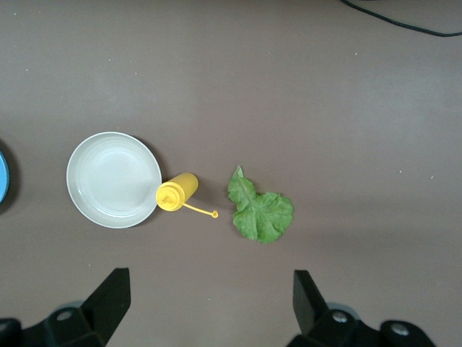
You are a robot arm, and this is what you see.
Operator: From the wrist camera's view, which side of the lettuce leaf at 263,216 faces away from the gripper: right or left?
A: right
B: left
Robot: A
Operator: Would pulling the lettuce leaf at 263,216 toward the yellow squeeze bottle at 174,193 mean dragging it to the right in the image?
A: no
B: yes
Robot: A
